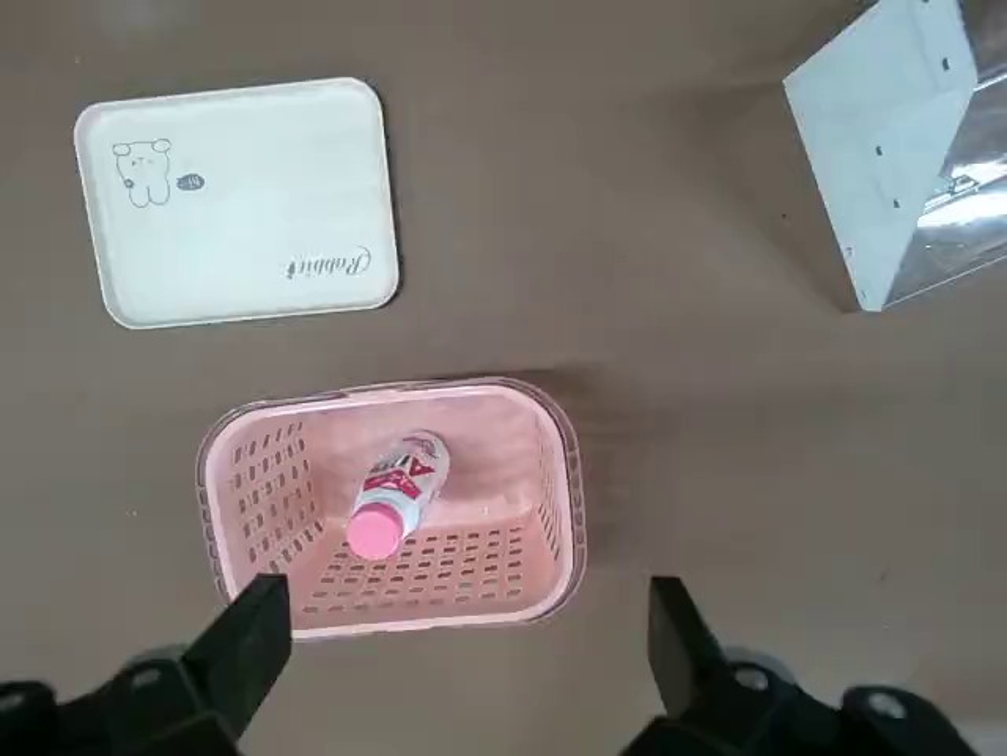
Would the gripper need to open less wide for the pink basket at x=497, y=550 than for the cap at x=375, y=531?
A) yes B) no
Answer: B)
Which would take less wrapping paper to cover completely, the cap at x=375, y=531 or the pink basket at x=497, y=550?
A) the cap B) the pink basket
Answer: A)
